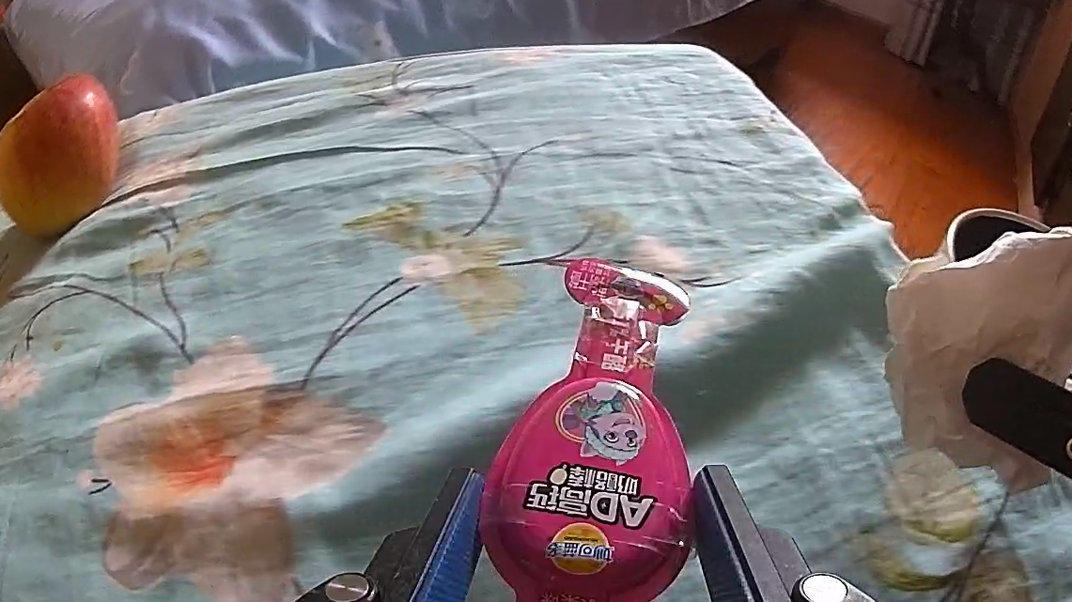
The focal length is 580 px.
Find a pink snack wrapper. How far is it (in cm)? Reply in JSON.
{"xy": [594, 469], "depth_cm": 11.4}
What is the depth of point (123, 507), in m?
0.139
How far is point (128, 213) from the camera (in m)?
0.235
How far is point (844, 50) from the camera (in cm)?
182.2
